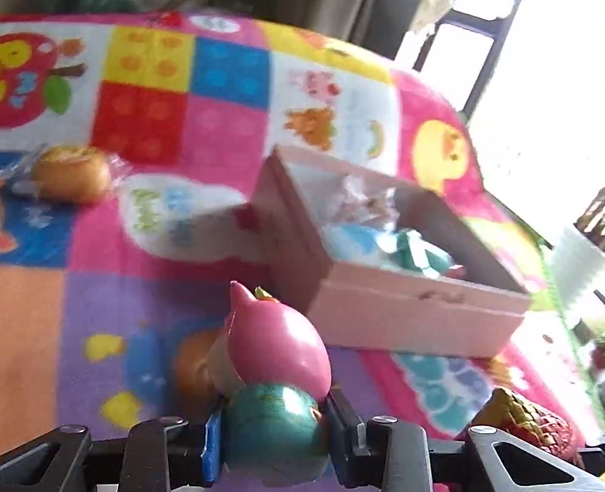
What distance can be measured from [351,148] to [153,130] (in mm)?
255

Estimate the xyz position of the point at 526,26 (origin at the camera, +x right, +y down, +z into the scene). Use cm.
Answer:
(145.1, -144.2, 242.3)

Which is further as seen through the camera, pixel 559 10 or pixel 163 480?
pixel 559 10

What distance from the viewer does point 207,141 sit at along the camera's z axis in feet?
1.62

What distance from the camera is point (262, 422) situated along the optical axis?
0.11 m

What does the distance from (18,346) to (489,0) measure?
9.892ft

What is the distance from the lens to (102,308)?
258 millimetres

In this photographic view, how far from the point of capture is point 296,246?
12.67 inches

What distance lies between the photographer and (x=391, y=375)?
0.31 metres

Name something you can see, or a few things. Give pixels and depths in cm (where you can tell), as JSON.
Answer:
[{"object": "wrapped bun", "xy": [71, 173], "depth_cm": 32.6}, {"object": "open pink box", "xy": [394, 261]}]

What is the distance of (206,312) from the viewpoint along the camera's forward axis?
0.29 m

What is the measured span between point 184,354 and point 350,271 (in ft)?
0.37

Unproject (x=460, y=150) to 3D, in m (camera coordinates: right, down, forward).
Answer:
(0.254, -0.157, 0.690)

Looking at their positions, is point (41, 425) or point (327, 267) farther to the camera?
point (327, 267)

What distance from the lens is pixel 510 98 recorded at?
8.514ft

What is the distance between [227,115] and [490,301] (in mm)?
349

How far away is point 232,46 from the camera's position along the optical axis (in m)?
0.53

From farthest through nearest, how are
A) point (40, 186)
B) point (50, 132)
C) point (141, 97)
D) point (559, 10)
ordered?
point (559, 10)
point (141, 97)
point (50, 132)
point (40, 186)
